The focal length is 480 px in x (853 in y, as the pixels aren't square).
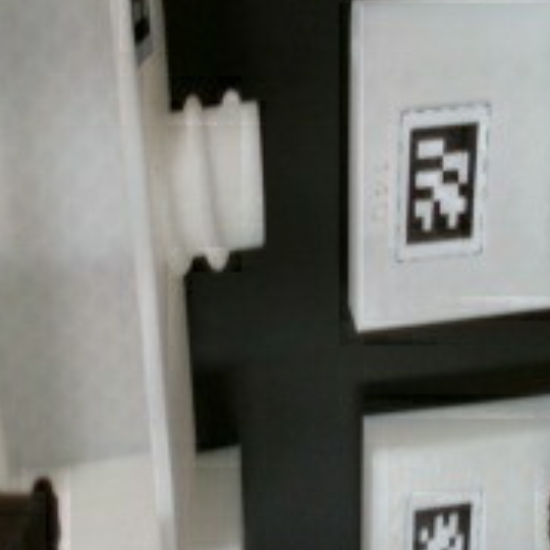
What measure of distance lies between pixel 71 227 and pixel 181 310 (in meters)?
0.037

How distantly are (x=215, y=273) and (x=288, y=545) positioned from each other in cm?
6.6

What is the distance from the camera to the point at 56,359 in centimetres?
15.6

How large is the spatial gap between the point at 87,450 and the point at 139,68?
0.090 m

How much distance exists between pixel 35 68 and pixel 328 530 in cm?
13.0

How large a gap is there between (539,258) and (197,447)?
0.115 metres

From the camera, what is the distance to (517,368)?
17.0cm

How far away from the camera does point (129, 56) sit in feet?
0.315

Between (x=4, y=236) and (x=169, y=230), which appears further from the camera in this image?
(x=4, y=236)

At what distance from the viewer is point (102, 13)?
137mm

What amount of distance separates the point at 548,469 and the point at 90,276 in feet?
0.510

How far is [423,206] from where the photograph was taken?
14.2 centimetres

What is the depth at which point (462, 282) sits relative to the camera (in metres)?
0.148

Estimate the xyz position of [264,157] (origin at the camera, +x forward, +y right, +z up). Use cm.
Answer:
(14.9, -0.3, 2.1)

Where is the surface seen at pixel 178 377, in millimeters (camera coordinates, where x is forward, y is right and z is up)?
(136, -27, -16)

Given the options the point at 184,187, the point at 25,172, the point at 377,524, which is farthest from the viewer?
the point at 377,524

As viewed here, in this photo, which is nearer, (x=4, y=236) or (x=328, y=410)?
(x=4, y=236)

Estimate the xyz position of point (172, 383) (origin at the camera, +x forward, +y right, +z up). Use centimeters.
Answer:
(12.4, -2.6, -1.6)

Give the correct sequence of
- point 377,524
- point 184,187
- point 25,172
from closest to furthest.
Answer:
point 184,187 < point 25,172 < point 377,524

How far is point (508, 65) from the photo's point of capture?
0.136 meters

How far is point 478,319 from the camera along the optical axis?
0.542 ft

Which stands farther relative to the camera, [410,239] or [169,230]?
[410,239]

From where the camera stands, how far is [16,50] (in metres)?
0.137
